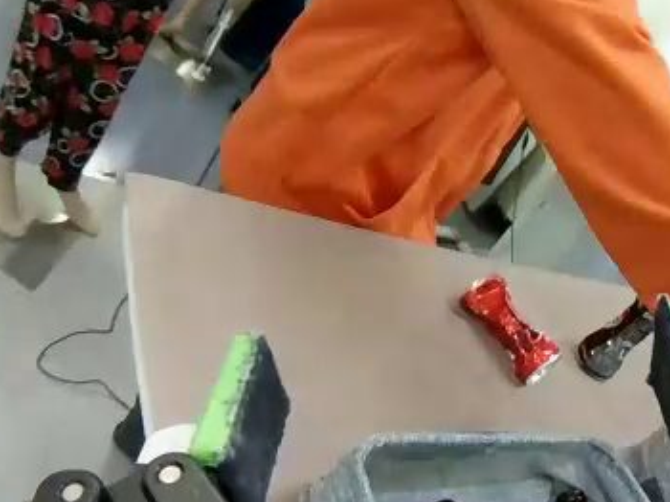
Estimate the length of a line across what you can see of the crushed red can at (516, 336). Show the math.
Physical span ≈ 12.0 cm
Opposite edges: (474, 283), (544, 372)
Span in pixels = √((544 − 474)² + (372 − 283)²) = 113 px
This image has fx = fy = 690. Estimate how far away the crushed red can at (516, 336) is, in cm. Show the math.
Depth = focal length × physical span ÷ span in pixels = 690 × 12.0 ÷ 113 = 73.3 cm
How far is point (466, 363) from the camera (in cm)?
67.0
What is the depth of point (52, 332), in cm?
123.9
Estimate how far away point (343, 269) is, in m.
0.676
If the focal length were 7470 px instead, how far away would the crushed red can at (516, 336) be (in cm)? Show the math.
Depth = focal length × physical span ÷ span in pixels = 7470 × 12.0 ÷ 113 = 793.3 cm
